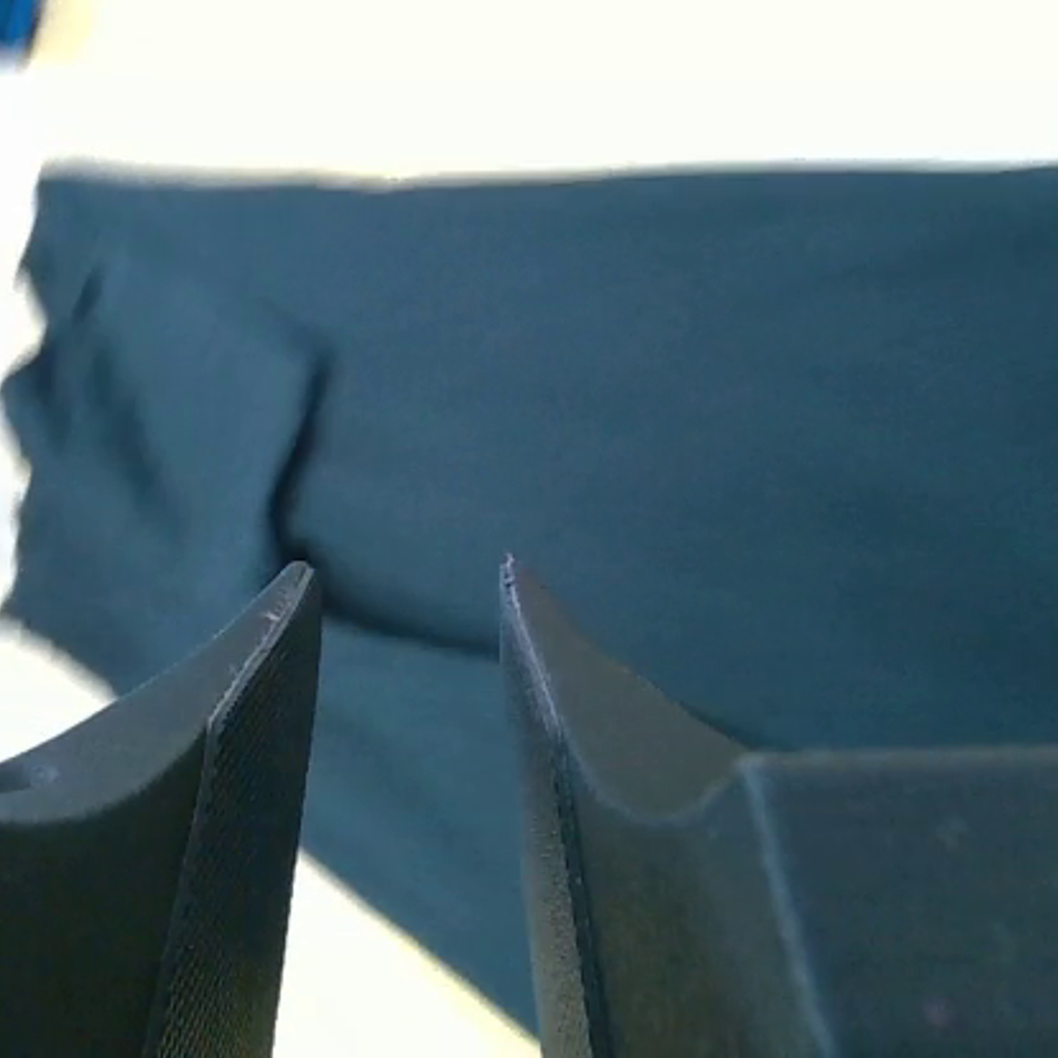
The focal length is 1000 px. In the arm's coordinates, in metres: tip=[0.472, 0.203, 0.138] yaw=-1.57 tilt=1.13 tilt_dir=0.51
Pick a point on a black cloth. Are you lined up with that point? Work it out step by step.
Black cloth: at (873, 457)
Going straight down, the gripper lands at: (779, 548)
Gap right in the picture ≈ 0.022 m
Gap up in the picture ≈ 0.020 m
Picture right, in the arm's axes = (cos(yaw), sin(yaw)) = (cos(-1.57), sin(-1.57)) = (0.001, -1.000)
Picture up, in the arm's axes = (-sin(yaw), cos(yaw)) = (1.000, 0.001)
Move = gap right × picture right + gap up × picture up = 0.022 × (0.001, -1.000) + 0.020 × (1.000, 0.001) = (0.020, -0.022) m
New position = tip + move = (0.472, 0.203) + (0.020, -0.022) = (0.492, 0.181) m
Length of the move = √(0.020² + (-0.022)²) = 0.030 m
Lined up (within 0.02 m)? 0.030 ≥ 0.02, so no
